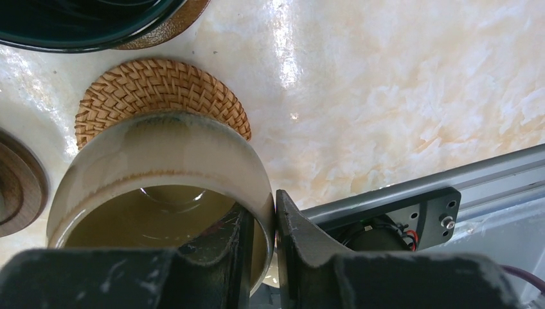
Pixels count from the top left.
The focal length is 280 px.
Q: Pixel <316, 222> vs pixel <450, 259>: is the first one nearer the camera?
A: No.
Q: Pixel <228, 192> vs pixel <146, 274>: is the first one nearer the camera?
A: No.
Q: Pixel <401, 95> vs pixel <348, 31>: is the first one nearer the camera?
A: No.
Q: Is pixel <319, 29> in excess of 100 millimeters from the lens?
A: Yes.
Q: Any idea how far pixel <228, 192> is from pixel <450, 259>? Give it in millimetres.
A: 78 millimeters.
